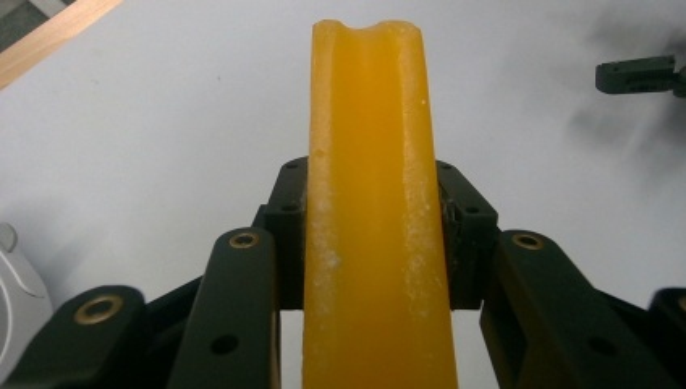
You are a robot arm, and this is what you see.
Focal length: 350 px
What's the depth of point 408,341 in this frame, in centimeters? Estimated at 7.1 centimeters.
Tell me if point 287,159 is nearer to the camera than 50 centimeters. Yes.
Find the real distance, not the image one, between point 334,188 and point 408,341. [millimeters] Around 36 millimeters.
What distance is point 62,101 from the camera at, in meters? It's 0.281 meters away.
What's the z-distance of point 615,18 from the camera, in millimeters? The depth is 306 millimeters.
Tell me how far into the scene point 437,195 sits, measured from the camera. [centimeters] Around 8.5 centimeters.
